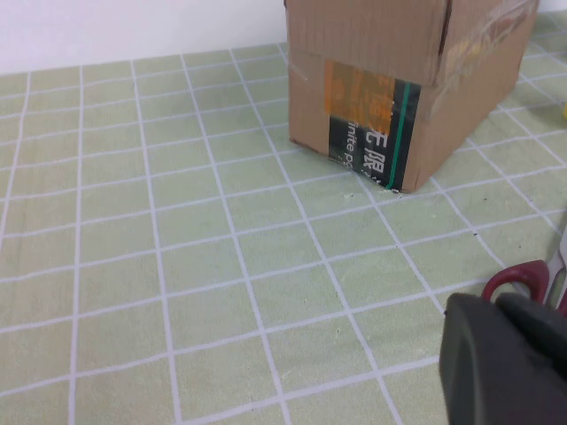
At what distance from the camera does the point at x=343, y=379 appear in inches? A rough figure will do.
10 inches
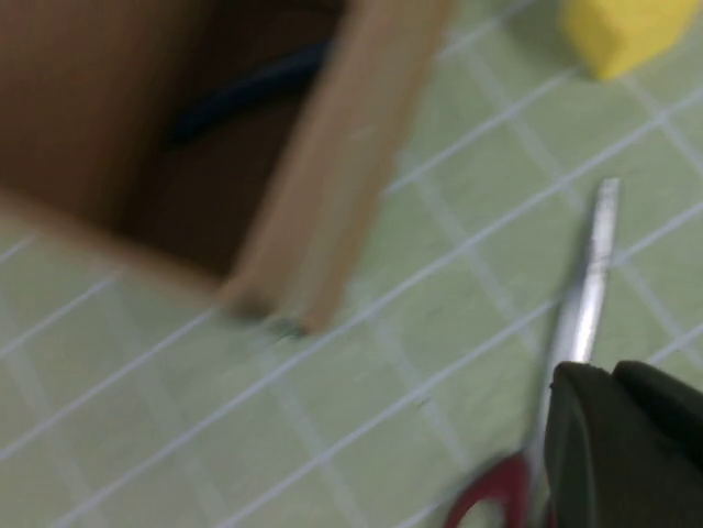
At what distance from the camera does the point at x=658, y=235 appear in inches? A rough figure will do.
11 inches
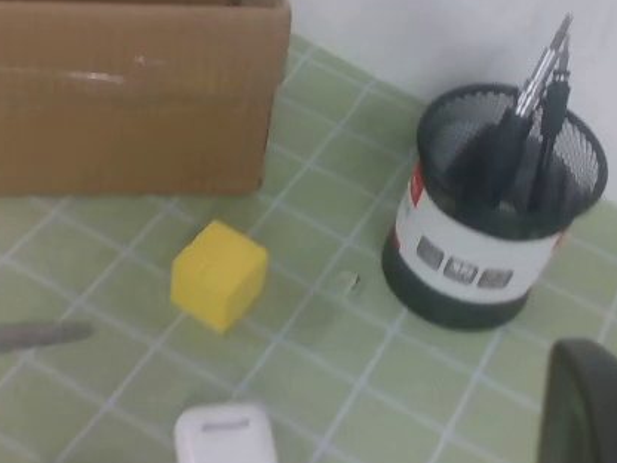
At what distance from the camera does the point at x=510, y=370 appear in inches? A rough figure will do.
19 inches
